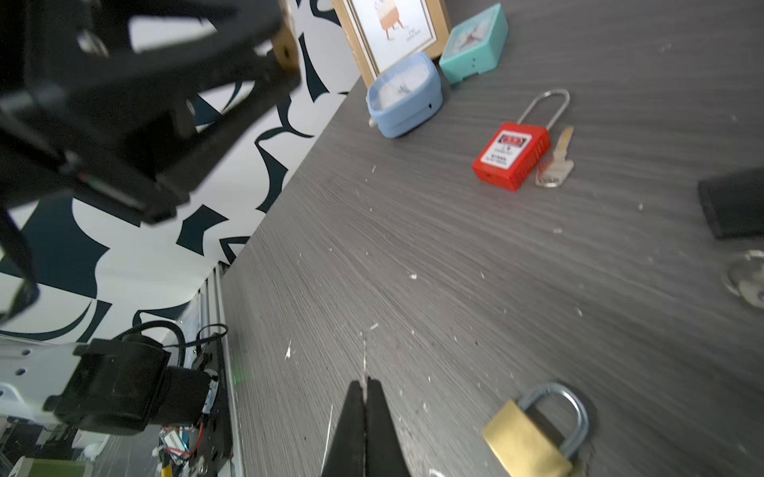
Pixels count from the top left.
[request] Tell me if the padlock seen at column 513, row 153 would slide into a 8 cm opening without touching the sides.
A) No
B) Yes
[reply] B) Yes
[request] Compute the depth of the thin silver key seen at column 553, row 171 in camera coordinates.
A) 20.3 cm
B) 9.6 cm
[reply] A) 20.3 cm
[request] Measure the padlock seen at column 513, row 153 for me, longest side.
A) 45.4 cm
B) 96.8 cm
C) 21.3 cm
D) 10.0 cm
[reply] D) 10.0 cm
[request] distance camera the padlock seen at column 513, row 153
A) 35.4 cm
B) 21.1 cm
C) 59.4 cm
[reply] B) 21.1 cm
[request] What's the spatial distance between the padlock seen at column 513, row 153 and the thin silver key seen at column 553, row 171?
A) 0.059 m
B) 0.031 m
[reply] B) 0.031 m
